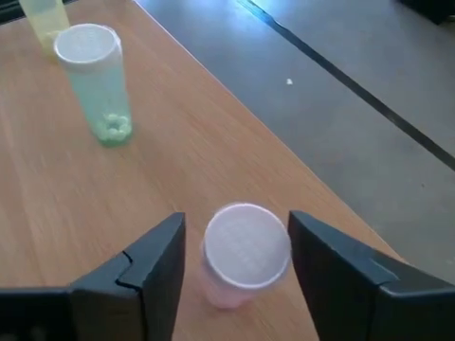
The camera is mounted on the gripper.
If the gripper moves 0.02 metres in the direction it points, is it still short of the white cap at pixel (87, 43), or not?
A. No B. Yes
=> B
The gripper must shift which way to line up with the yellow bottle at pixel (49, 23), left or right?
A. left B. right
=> A
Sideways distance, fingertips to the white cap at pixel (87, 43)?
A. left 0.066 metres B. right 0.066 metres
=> A
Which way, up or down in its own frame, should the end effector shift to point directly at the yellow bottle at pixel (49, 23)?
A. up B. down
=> A
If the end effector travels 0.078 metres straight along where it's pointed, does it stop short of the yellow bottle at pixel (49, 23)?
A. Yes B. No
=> A
